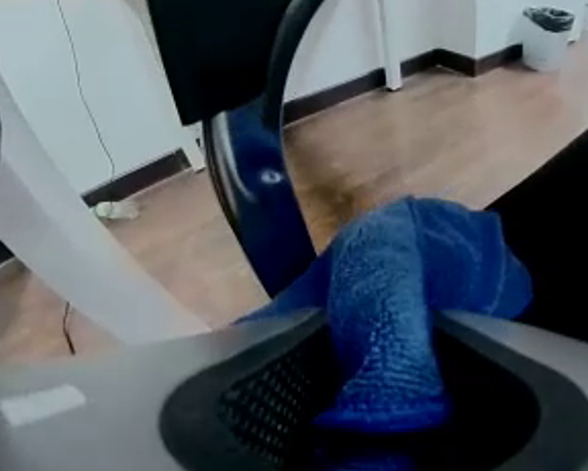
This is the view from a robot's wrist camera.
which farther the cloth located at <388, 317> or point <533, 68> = point <533, 68>
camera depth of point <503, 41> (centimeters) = 104
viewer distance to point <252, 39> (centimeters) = 8
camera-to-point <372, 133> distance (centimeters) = 107
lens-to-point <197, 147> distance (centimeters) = 117
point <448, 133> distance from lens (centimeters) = 96
